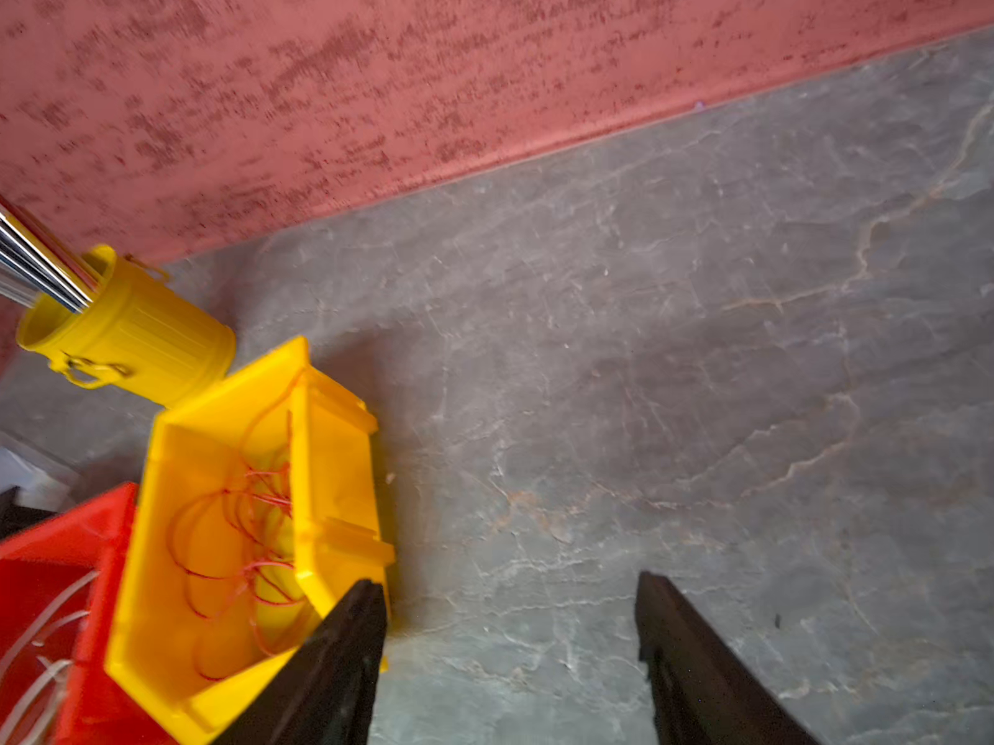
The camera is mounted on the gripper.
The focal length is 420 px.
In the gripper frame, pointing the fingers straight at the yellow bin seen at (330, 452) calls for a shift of 11 centimetres left and 7 centimetres down.
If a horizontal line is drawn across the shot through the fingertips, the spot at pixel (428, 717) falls below it.
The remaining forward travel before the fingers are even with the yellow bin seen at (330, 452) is 14 centimetres.
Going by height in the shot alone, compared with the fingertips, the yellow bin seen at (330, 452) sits higher.
